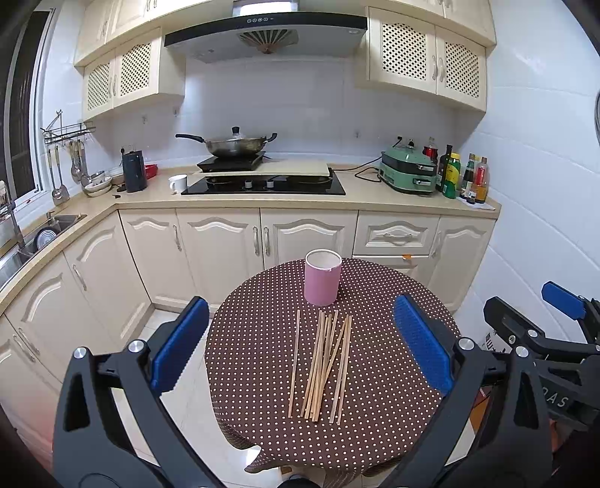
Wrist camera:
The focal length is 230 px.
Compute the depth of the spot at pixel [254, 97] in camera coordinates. 118.5 cm.
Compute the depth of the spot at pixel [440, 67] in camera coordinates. 78.7 cm.
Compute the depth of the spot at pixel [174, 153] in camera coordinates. 133.8 cm.
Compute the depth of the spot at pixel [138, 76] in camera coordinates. 82.0 cm.
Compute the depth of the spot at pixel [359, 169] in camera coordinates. 133.3 cm.
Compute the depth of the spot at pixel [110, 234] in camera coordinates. 86.2 cm.
